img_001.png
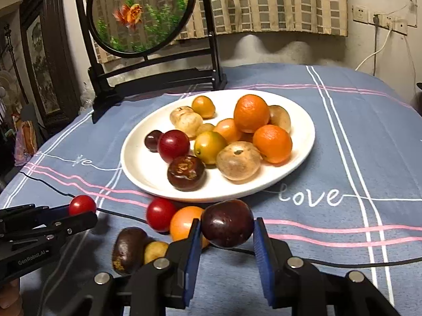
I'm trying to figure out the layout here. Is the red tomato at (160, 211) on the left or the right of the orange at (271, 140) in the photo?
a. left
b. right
a
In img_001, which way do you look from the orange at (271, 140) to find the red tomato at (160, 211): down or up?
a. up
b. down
b
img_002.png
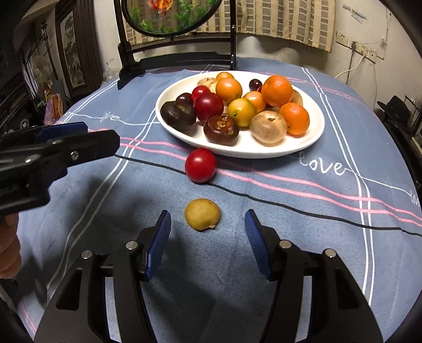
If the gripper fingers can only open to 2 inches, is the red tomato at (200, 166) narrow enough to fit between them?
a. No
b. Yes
b
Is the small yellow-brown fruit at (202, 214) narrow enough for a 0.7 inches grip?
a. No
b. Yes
a
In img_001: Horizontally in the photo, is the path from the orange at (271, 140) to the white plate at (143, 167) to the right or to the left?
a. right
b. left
b
